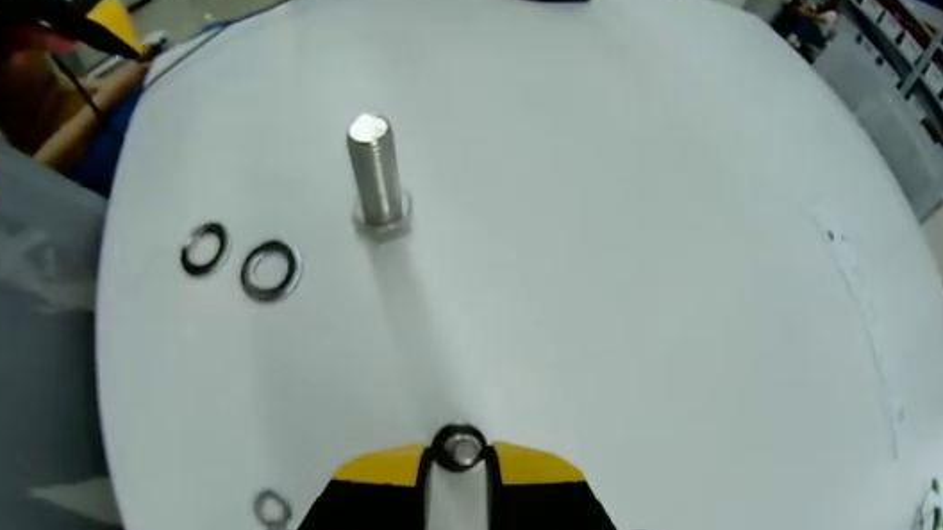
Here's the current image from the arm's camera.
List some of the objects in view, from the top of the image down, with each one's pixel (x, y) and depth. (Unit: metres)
1. silver metal bolt: [383, 211], 0.182 m
2. metal washer: [275, 247], 0.193 m
3. silver metal bolt: [463, 448], 0.152 m
4. metal washer: [458, 448], 0.152 m
5. metal washer: [270, 509], 0.138 m

